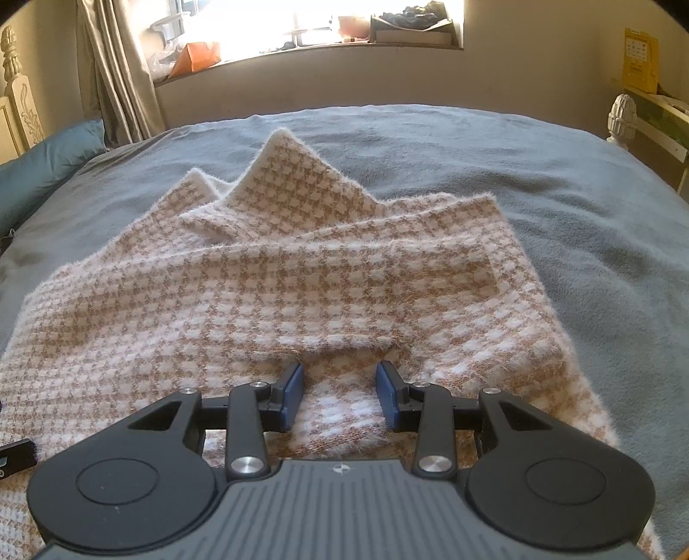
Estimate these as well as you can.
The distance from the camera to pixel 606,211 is 27 centimeters.
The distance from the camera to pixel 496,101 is 102 centimeters.
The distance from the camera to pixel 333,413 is 13 centimeters.
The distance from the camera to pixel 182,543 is 3 centimeters.
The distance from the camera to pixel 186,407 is 8 centimeters.
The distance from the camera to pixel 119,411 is 13 centimeters.
